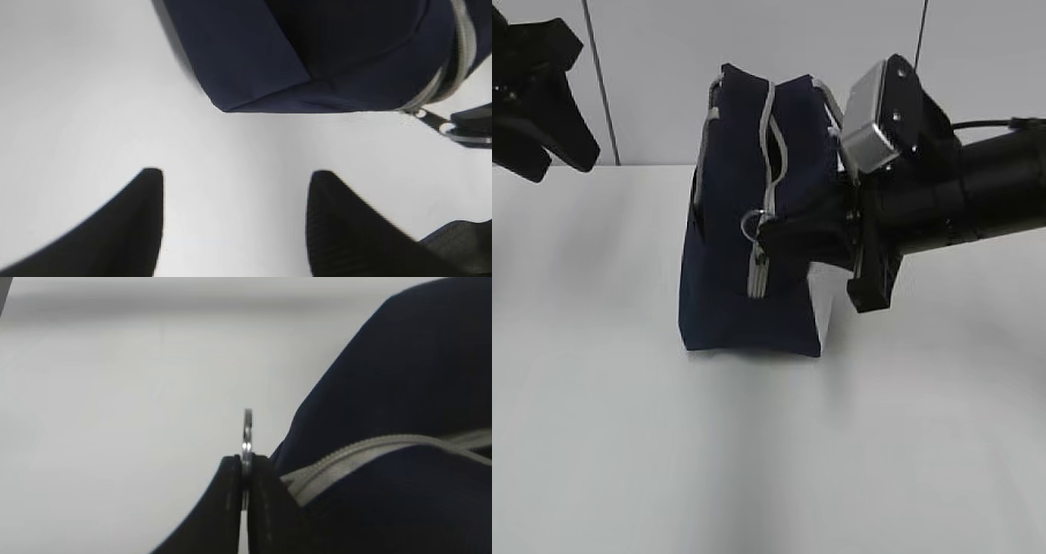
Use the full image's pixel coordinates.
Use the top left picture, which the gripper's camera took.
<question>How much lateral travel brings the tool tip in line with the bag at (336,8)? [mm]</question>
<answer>right: 44</answer>
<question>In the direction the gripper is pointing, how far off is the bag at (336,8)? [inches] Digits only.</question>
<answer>3.6</answer>
